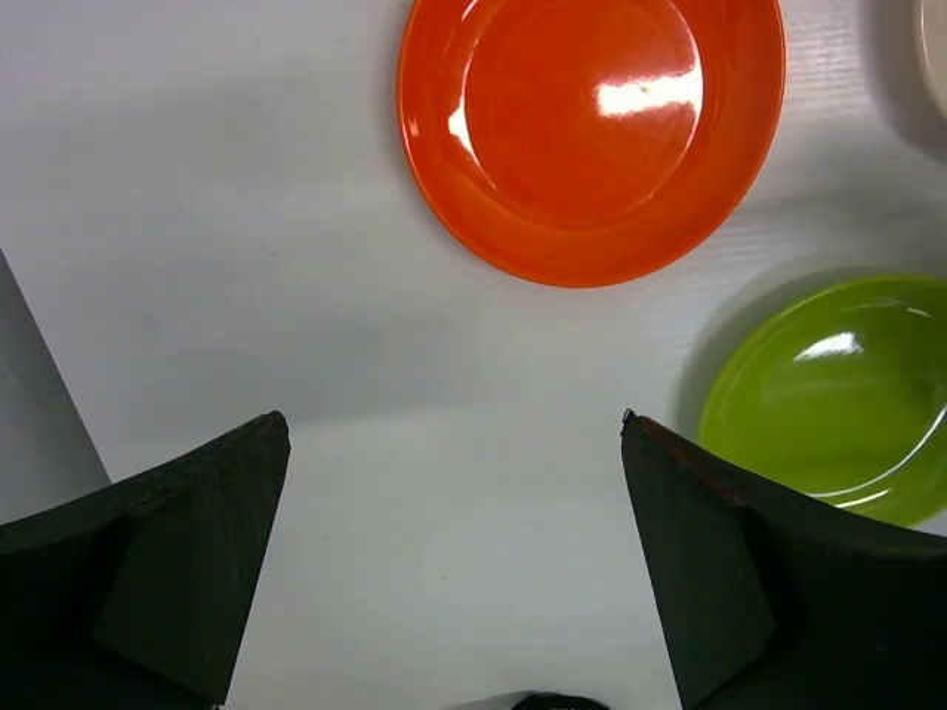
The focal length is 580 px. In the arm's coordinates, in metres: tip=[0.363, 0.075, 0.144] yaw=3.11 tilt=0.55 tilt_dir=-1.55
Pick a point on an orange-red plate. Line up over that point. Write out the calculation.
Orange-red plate: at (586, 136)
Where the gripper would land: (473, 305)
Offset right in the image ≈ 0.049 m
Offset up in the image ≈ 0.075 m
Image right, in the arm's axes = (cos(yaw), sin(yaw)) = (cos(3.11), sin(3.11)) = (-1.000, 0.032)
Image up, in the arm's axes = (-sin(yaw), cos(yaw)) = (-0.032, -1.000)
Move = offset right × image right + offset up × image up = 0.049 × (-1.000, 0.032) + 0.075 × (-0.032, -1.000) = (-0.051, -0.073) m
Goal = tip + move = (0.363, 0.075) + (-0.051, -0.073) = (0.312, 0.002) m
Distance to move = √((-0.051)² + (-0.073)²) = 0.089 m
Lined up already (within 0.02 m)? 0.089 ≥ 0.02, so no
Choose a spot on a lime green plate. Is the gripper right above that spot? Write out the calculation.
Lime green plate: at (826, 406)
Where the gripper would land: (473, 305)
Offset right in the image ≈ 0.177 m
Offset up in the image ≈ -0.052 m
Image right, in the arm's axes = (cos(yaw), sin(yaw)) = (cos(3.11), sin(3.11)) = (-1.000, 0.032)
Image up, in the arm's axes = (-sin(yaw), cos(yaw)) = (-0.032, -1.000)
Move = offset right × image right + offset up × image up = 0.177 × (-1.000, 0.032) + (-0.052) × (-0.032, -1.000) = (-0.175, 0.058) m
Goal = tip + move = (0.363, 0.075) + (-0.175, 0.058) = (0.188, 0.133) m
Distance to move = √((-0.175)² + 0.058²) = 0.184 m
Lined up (within 0.02 m)? 0.184 ≥ 0.02, so no
